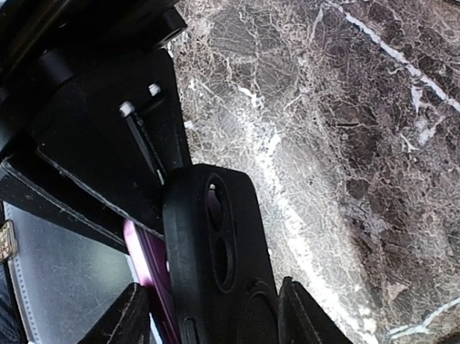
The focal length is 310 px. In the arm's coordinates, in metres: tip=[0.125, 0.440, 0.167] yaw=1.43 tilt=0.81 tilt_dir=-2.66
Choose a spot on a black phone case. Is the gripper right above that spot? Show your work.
Black phone case: pixel (220, 270)
Where the gripper would land: (214, 297)
Offset right in the picture ≈ 0.004 m
Offset up in the picture ≈ 0.011 m
Picture right, in the arm's axes = (cos(yaw), sin(yaw)) = (cos(1.43), sin(1.43)) = (0.140, 0.990)
Picture up, in the arm's axes = (-sin(yaw), cos(yaw)) = (-0.990, 0.140)
Move = offset right · picture right + offset up · picture up = 0.004 · (0.140, 0.990) + 0.011 · (-0.990, 0.140) = (-0.010, 0.005) m
New position = tip + move = (0.125, 0.440) + (-0.010, 0.005) = (0.115, 0.445) m
Length of the move = √((-0.010)² + 0.005²) = 0.011 m
Lined up (within 0.02 m)? 0.011 < 0.02, so yes
